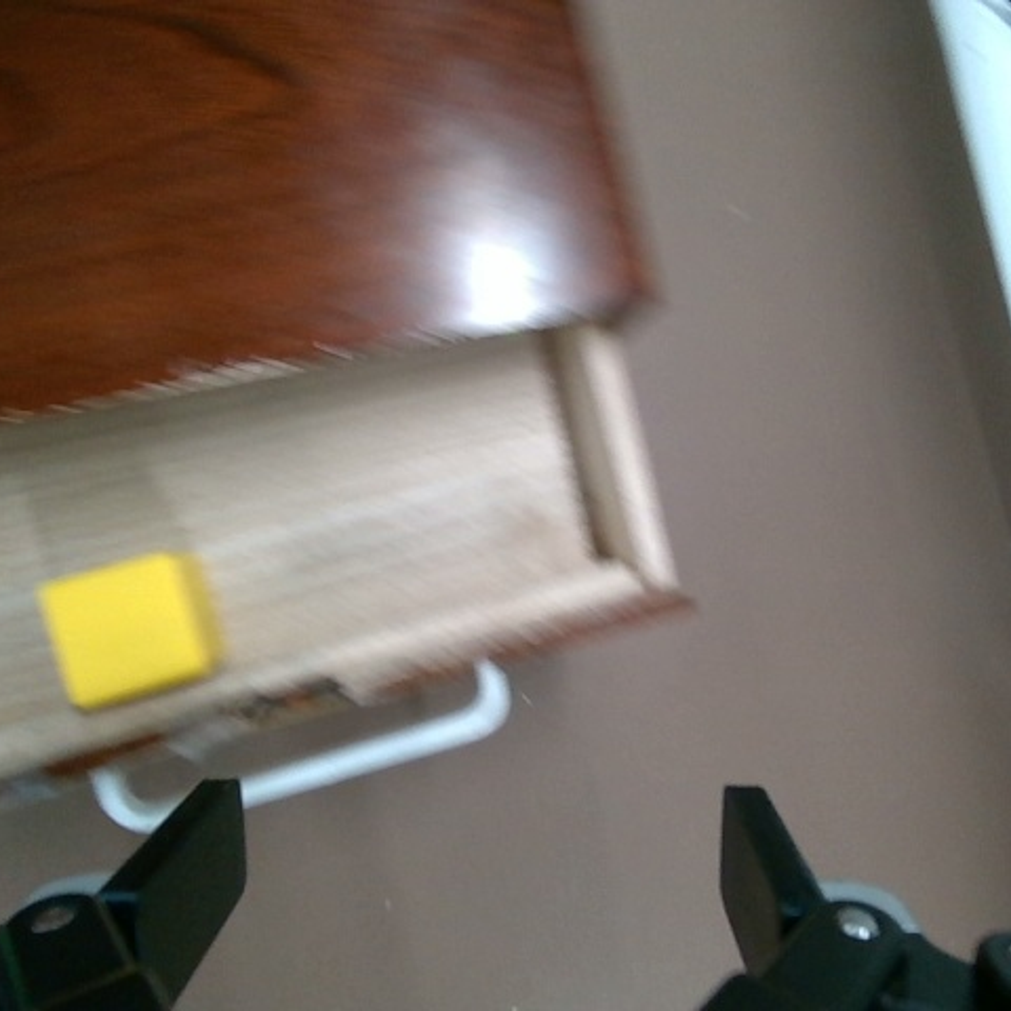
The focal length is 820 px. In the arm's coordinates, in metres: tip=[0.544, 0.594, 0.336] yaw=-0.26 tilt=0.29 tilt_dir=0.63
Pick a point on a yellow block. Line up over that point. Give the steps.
Yellow block: at (133, 630)
Where the gripper would land: (421, 666)
Error right in the image ≈ -0.120 m
Error up in the image ≈ 0.029 m
Image right, in the arm's axes = (cos(yaw), sin(yaw)) = (cos(-0.26), sin(-0.26)) = (0.966, -0.257)
Image up, in the arm's axes = (-sin(yaw), cos(yaw)) = (0.257, 0.966)
Move = error right * image right + error up * image up = -0.120 * (0.966, -0.257) + 0.029 * (0.257, 0.966) = (-0.108, 0.059) m
New position = tip + move = (0.544, 0.594) + (-0.108, 0.059) = (0.436, 0.653) m
Distance to move = sqrt((-0.108)^2 + 0.059^2) = 0.123 m
Lined up before moving (within 0.02 m)? 0.123 >= 0.02, so no
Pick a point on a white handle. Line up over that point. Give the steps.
White handle: at (447, 731)
Where the gripper would land: (421, 666)
Error right in the image ≈ 0.007 m
Error up in the image ≈ -0.019 m
Image right, in the arm's axes = (cos(yaw), sin(yaw)) = (cos(-0.26), sin(-0.26)) = (0.966, -0.257)
Image up, in the arm's axes = (-sin(yaw), cos(yaw)) = (0.257, 0.966)
Move = error right * image right + error up * image up = 0.007 * (0.966, -0.257) + (-0.019) * (0.257, 0.966) = (0.002, -0.020) m
New position = tip + move = (0.544, 0.594) + (0.002, -0.020) = (0.546, 0.574) m
Distance to move = sqrt(0.002^2 + (-0.020)^2) = 0.02010 m
Lined up before moving (within 0.02 m)? 0.02010 >= 0.02, so no
